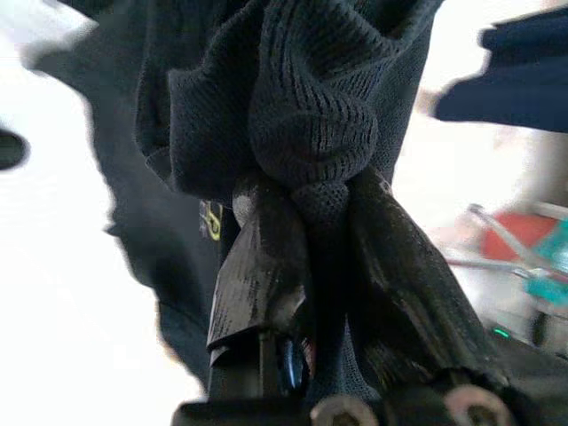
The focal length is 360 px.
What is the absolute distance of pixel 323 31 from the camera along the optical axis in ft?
0.20

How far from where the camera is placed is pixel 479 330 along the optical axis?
0.206ft

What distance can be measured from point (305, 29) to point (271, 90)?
0.039 feet

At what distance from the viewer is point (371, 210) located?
0.07 m

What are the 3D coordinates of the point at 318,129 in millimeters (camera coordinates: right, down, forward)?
(6, -14, 66)

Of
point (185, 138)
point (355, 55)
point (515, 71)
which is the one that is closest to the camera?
point (355, 55)

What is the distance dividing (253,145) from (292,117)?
0.046 feet

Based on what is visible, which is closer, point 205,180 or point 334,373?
point 334,373

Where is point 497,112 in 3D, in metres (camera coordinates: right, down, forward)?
(0.533, -0.238, 0.883)

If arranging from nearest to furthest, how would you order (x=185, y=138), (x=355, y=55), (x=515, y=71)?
(x=355, y=55) → (x=185, y=138) → (x=515, y=71)

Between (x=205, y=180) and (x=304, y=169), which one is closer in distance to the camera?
(x=304, y=169)

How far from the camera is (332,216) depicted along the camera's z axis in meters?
0.07

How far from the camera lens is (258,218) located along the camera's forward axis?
2.61 inches

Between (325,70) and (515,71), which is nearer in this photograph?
(325,70)

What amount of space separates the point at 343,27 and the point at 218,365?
0.207 feet

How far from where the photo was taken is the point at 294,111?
6.5 centimetres

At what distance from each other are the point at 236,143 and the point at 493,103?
989mm

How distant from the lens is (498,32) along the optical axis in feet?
2.96

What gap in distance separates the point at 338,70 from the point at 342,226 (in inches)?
1.14

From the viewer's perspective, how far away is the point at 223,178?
0.10 meters

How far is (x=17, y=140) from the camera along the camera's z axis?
58.4cm

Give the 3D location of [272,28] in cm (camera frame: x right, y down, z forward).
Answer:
(-0.2, -3.1, 6.1)

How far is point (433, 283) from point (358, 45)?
0.04m
